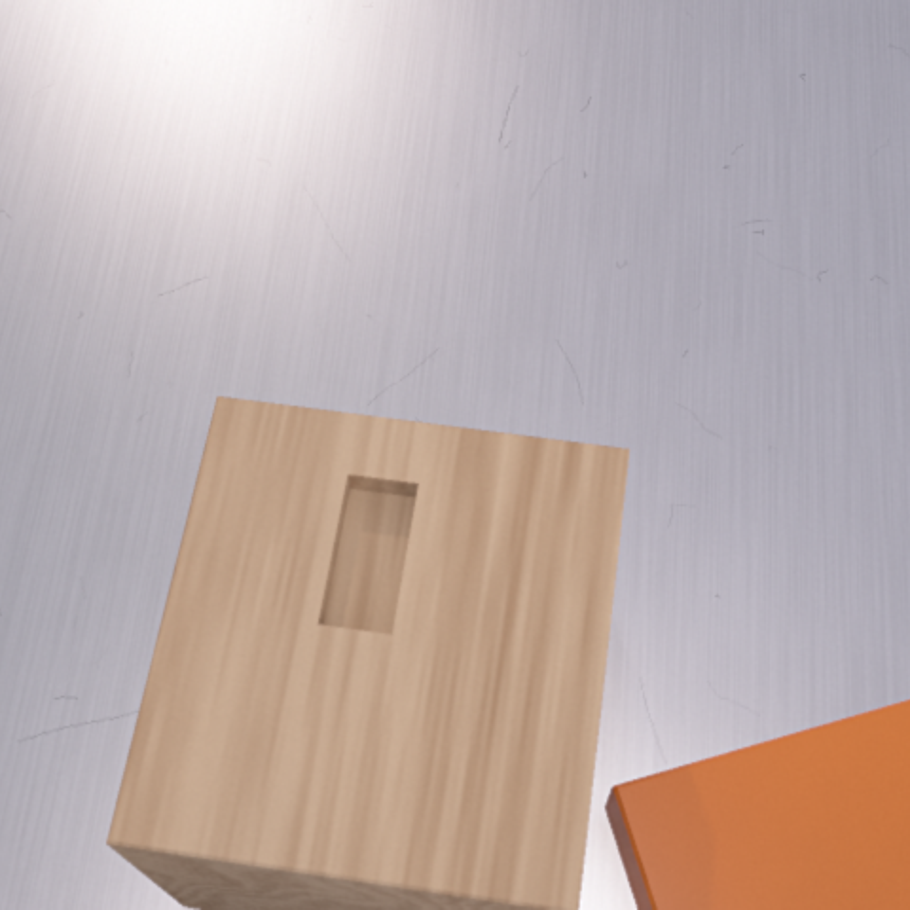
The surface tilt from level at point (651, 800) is 0°.
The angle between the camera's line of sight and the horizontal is 65°.
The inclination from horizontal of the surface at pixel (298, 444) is 0°.
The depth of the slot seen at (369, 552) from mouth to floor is 6 mm.
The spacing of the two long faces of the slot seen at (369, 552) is 12 mm.
